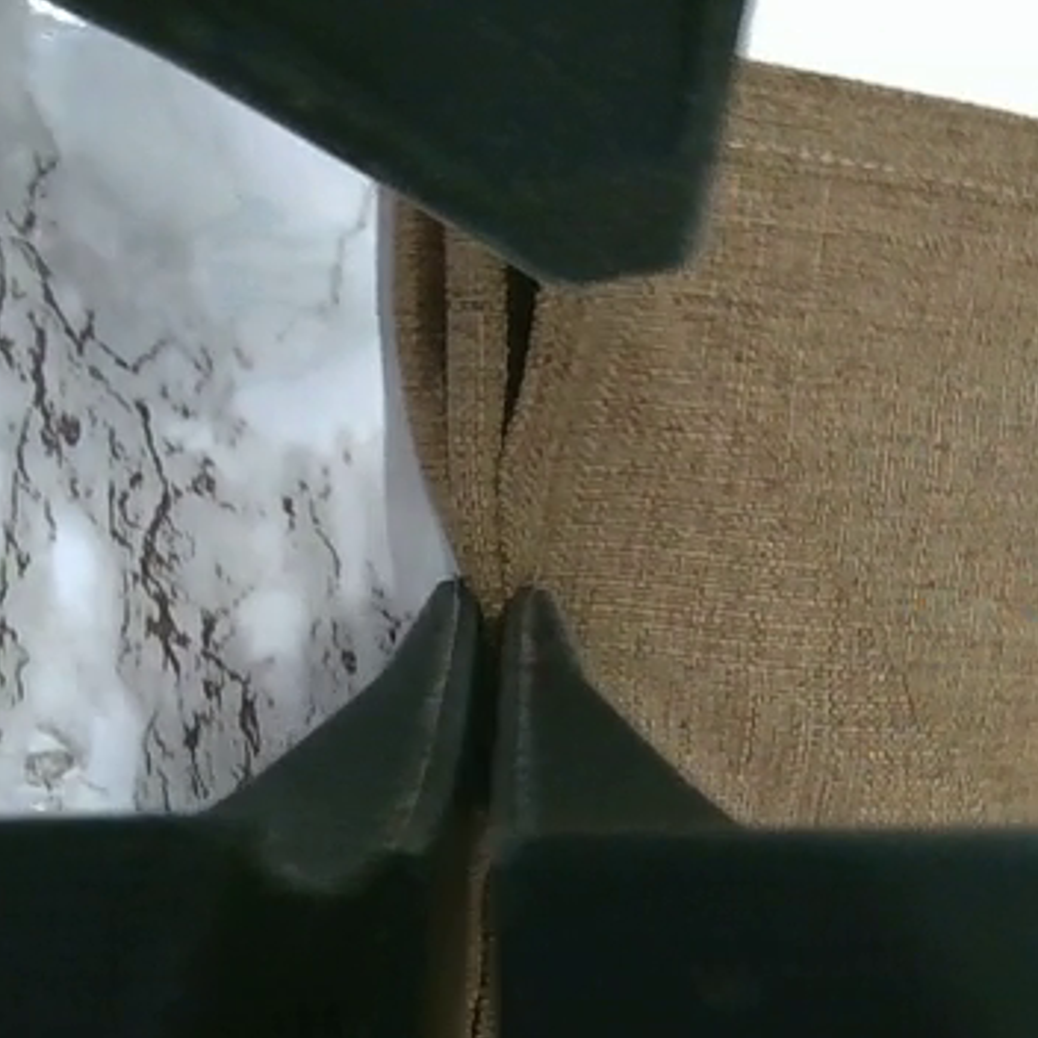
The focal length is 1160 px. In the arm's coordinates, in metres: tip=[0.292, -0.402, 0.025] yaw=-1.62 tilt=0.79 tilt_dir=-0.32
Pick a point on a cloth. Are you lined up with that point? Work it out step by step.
Cloth: at (1036, 470)
Going straight down, the gripper lands at: (499, 607)
Offset right in the picture ≈ 0.083 m
Offset up in the picture ≈ 0.015 m
Picture right, in the arm's axes = (cos(yaw), sin(yaw)) = (cos(-1.62), sin(-1.62)) = (-0.049, -0.999)
Picture up, in the arm's axes = (-sin(yaw), cos(yaw)) = (0.999, -0.049)
Move = offset right · picture right + offset up · picture up = 0.083 · (-0.049, -0.999) + 0.015 · (0.999, -0.049) = (0.011, -0.084) m
New position = tip + move = (0.292, -0.402) + (0.011, -0.084) = (0.303, -0.486) m
Length of the move = √(0.011² + (-0.084)²) = 0.085 m
Lined up (within 0.02 m)? 0.085 ≥ 0.02, so no
